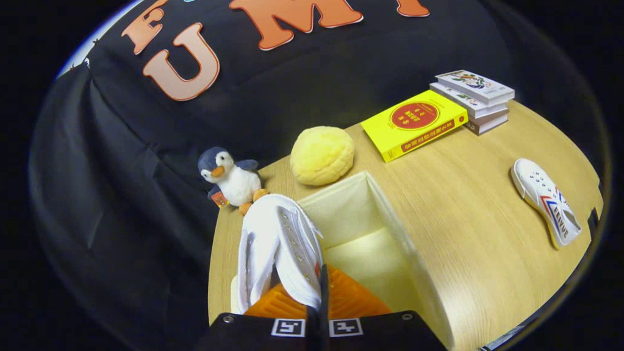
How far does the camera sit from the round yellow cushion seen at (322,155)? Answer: 0.438 m
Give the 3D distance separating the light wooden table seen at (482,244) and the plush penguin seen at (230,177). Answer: 0.608 m
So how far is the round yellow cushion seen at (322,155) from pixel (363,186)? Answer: 0.199 m
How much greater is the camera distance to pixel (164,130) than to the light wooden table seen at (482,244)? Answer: 0.474 m
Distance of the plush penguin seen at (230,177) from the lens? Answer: 0.529 m
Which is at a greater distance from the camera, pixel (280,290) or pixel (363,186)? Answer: Pixel (363,186)
